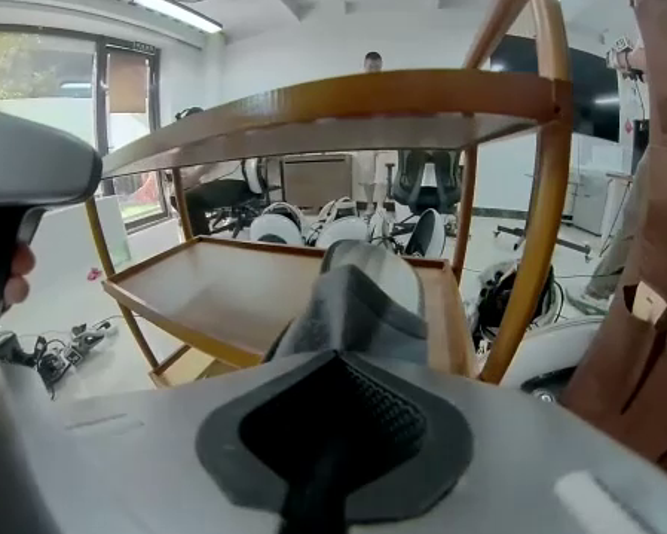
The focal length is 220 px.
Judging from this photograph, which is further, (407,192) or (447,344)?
(407,192)

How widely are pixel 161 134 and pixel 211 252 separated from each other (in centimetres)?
38.4

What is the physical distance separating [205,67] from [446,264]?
433.7cm

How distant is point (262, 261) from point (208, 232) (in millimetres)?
1271

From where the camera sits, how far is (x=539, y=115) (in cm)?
6.3

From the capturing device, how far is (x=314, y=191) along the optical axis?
8.397ft

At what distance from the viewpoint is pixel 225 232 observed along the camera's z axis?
2.08 m

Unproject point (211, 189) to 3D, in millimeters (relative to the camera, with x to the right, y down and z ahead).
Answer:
(-852, -519, 1396)

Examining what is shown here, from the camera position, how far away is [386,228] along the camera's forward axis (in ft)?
3.35

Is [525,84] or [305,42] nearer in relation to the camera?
[525,84]

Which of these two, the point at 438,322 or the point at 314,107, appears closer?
the point at 314,107

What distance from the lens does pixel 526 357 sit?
0.36m

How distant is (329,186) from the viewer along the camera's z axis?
2487 millimetres

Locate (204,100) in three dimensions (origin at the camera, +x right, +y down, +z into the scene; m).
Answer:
(-2.079, -2.545, 2.691)

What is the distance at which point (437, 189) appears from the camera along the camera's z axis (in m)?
1.31

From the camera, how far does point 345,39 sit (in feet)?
6.37

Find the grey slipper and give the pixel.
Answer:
[358, 289]

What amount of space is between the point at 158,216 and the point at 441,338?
3.77 metres
